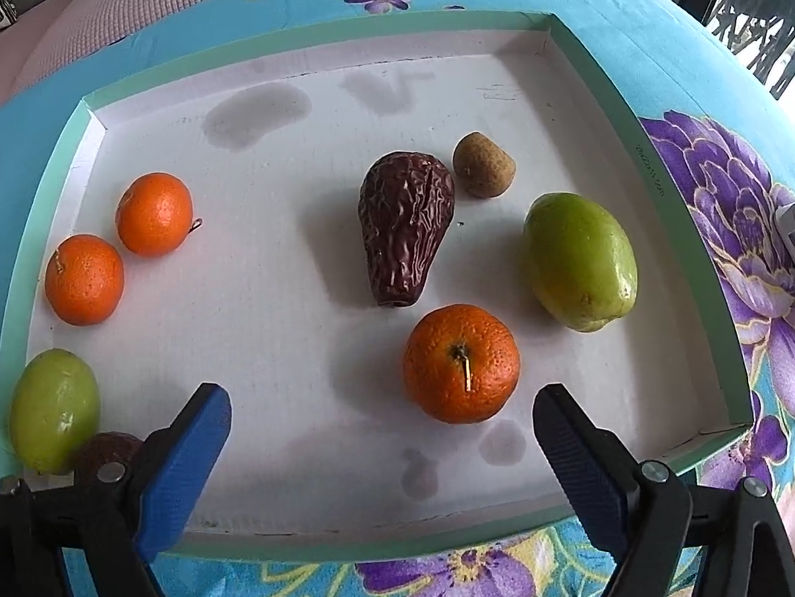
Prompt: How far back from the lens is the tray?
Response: ~12.4 cm.

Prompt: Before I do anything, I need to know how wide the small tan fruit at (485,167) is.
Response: ~2.6 cm.

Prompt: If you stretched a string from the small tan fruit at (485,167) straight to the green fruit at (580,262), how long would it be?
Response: ~5.4 cm.

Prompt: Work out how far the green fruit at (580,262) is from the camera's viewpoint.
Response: ~11.5 cm.

